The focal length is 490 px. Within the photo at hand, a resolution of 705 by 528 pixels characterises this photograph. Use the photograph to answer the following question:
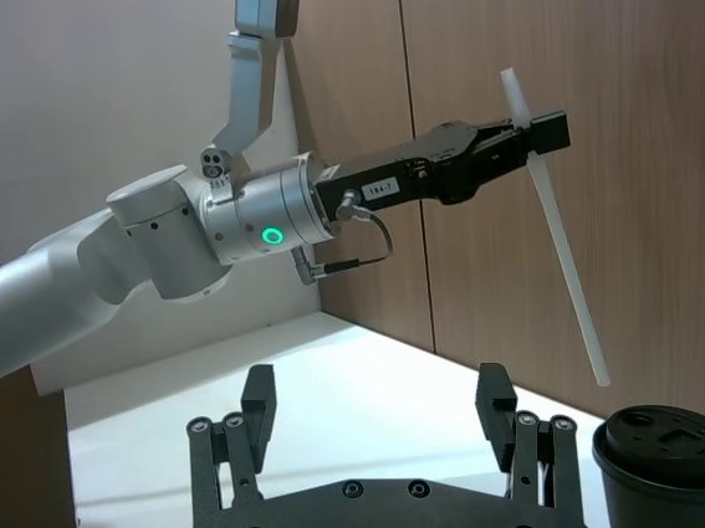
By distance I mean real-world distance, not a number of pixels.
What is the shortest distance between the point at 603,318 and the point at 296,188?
37.3 centimetres

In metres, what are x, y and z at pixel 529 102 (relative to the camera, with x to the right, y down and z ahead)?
(0.189, -0.174, 0.530)

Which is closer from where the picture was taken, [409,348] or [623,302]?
[623,302]

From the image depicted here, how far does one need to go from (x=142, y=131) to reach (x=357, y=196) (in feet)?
2.34

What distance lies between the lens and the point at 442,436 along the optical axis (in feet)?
1.78

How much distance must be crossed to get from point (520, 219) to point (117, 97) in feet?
2.31

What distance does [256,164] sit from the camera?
0.99 m

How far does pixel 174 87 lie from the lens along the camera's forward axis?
88.9cm

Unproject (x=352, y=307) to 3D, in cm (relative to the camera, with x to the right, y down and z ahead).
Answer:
(0.0, 8.7, 97.3)

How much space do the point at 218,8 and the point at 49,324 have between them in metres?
0.77

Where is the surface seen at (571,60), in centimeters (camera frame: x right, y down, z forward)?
(21.2, -19.8, 47.9)

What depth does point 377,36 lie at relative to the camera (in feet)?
2.37

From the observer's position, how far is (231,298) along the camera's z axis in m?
1.00

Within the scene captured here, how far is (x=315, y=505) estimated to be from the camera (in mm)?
113

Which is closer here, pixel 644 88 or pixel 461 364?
pixel 644 88

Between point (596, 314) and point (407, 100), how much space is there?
0.38 metres

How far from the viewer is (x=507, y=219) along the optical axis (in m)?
0.59

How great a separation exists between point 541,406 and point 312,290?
611 mm

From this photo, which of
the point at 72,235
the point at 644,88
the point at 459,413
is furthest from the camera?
the point at 459,413

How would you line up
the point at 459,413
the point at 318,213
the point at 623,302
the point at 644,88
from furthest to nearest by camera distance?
the point at 459,413
the point at 623,302
the point at 644,88
the point at 318,213

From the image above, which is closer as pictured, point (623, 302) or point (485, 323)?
point (623, 302)

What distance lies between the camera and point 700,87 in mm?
392

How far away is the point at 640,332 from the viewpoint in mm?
477
